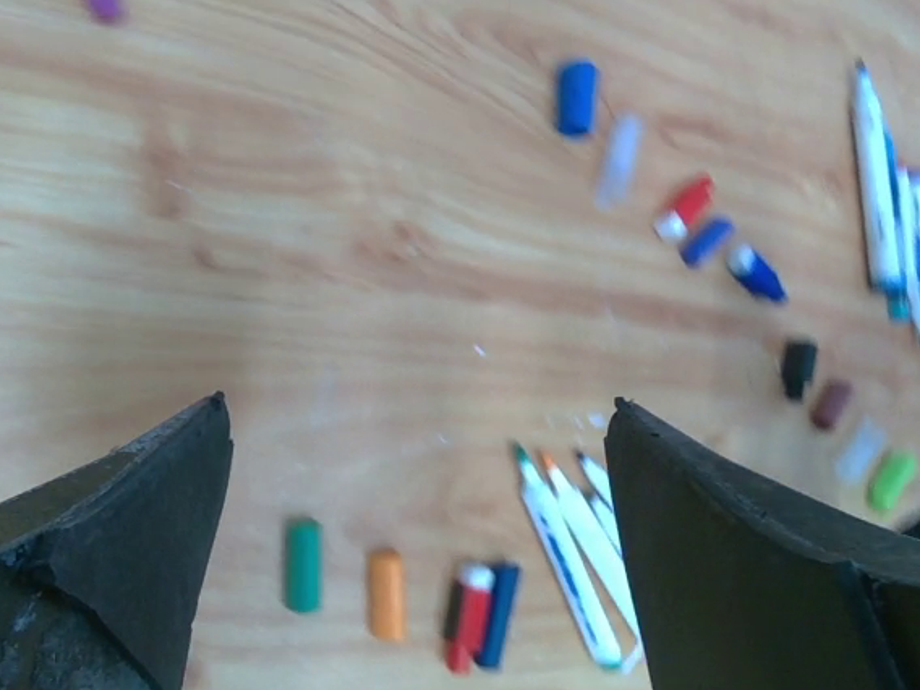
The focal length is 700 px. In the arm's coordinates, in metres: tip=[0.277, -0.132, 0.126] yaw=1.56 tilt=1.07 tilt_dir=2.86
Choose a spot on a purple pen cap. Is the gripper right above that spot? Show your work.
Purple pen cap: at (102, 2)
Where the gripper would land: (276, 412)
Gap right in the image: about -0.066 m
Gap up in the image: about 0.132 m
Image right, in the arm's axes = (cos(yaw), sin(yaw)) = (cos(1.56), sin(1.56)) = (0.011, 1.000)
Image up, in the arm's axes = (-sin(yaw), cos(yaw)) = (-1.000, 0.011)
Move = gap right * image right + gap up * image up = -0.066 * (0.011, 1.000) + 0.132 * (-1.000, 0.011) = (-0.133, -0.065) m
Goal = tip + move = (0.277, -0.132) + (-0.133, -0.065) = (0.144, -0.197) m
Distance to move = sqrt((-0.133)^2 + (-0.065)^2) = 0.148 m
Lined up (within 0.02 m)? 0.148 >= 0.02, so no
